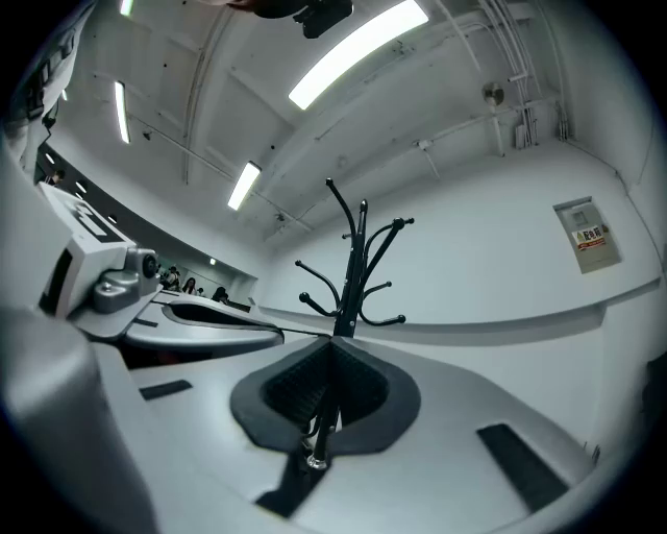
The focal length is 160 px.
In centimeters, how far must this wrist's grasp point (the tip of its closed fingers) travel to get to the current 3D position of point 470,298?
120.1

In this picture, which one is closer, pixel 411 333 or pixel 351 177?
pixel 411 333

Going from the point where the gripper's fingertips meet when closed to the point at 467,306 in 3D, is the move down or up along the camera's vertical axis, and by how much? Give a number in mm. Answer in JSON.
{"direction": "down", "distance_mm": 239}

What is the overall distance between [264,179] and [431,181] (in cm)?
231.3

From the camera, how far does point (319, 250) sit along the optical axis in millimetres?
2464

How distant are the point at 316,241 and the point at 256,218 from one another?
1626 millimetres

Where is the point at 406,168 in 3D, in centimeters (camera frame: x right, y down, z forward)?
(84.0, -106.5, 154.6)

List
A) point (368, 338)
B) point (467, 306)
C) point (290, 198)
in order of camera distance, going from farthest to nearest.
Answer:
point (290, 198) → point (368, 338) → point (467, 306)

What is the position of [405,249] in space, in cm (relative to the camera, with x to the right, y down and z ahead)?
(68.2, -11.6, 139.6)

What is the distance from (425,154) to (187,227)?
4.221 m

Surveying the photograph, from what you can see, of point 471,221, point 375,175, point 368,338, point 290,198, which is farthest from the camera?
point 290,198

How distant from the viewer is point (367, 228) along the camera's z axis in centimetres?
190.7

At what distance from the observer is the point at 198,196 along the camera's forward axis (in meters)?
2.773

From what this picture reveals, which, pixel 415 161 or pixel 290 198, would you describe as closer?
pixel 415 161

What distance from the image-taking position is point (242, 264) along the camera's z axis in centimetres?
330.7

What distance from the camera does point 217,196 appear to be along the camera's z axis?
9.650 feet

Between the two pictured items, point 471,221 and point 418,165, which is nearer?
point 471,221

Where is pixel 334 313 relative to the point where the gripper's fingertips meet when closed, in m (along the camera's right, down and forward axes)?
(0.009, 0.065, 0.246)

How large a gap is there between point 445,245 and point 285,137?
7.466 ft

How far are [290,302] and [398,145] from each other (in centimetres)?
260.2

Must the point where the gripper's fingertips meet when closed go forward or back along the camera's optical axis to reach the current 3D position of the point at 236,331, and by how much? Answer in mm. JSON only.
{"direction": "back", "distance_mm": 18}

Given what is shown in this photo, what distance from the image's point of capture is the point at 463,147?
1102 millimetres

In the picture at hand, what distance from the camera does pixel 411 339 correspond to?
45.02 inches

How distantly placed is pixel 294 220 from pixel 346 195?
1.070 meters

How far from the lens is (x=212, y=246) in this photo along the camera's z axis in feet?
9.594

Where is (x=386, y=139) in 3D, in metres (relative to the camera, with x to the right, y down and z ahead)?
(0.605, -1.400, 1.482)

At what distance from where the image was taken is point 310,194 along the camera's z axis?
246.9cm
